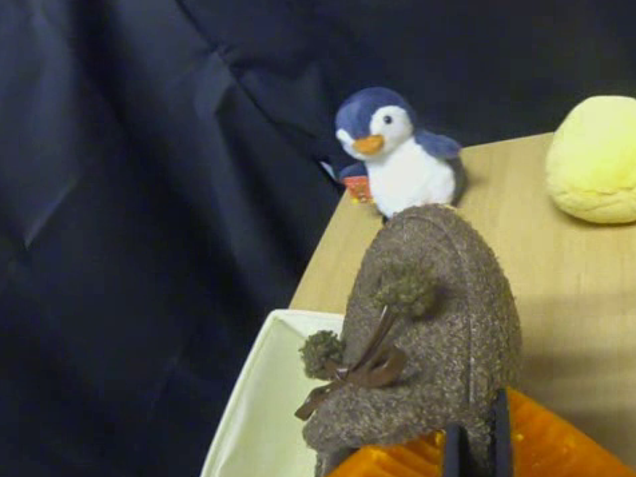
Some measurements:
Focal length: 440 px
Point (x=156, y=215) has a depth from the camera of 93.0 centimetres.
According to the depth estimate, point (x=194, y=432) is 87.9 centimetres from the camera.
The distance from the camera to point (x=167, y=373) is 88.5 centimetres.
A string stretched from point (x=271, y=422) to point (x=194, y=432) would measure 65.1 centimetres.
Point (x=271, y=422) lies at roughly 36.4 centimetres from the camera.
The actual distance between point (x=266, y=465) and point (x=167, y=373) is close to 61.2 centimetres.
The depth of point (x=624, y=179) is 35.1 centimetres.
